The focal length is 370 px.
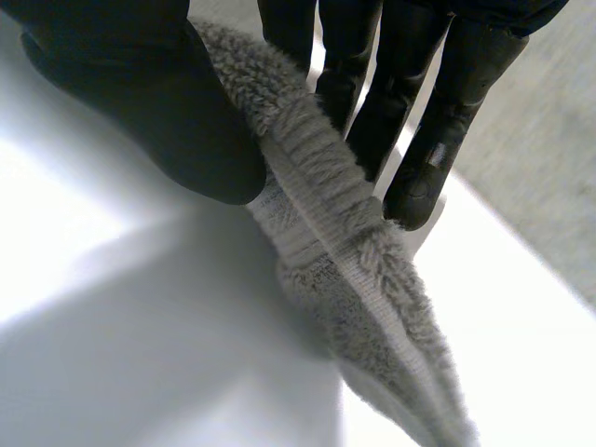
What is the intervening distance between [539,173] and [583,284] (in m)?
0.176

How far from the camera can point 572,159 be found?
0.500 m

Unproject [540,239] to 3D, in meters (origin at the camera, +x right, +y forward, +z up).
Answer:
(0.371, 0.549, -0.029)

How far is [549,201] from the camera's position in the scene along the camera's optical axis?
52.7cm

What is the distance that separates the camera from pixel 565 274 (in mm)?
542

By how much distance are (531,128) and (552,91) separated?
0.051 metres

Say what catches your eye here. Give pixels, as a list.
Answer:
- towel [345,251]

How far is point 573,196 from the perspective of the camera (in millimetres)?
511

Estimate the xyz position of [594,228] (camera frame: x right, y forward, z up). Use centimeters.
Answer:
(41.9, 50.7, -1.1)

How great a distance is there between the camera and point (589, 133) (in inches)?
19.02

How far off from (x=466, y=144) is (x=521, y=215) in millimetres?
136

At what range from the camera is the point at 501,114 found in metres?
0.530

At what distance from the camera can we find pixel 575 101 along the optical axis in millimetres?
482

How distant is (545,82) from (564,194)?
0.158m

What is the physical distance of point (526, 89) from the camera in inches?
19.97
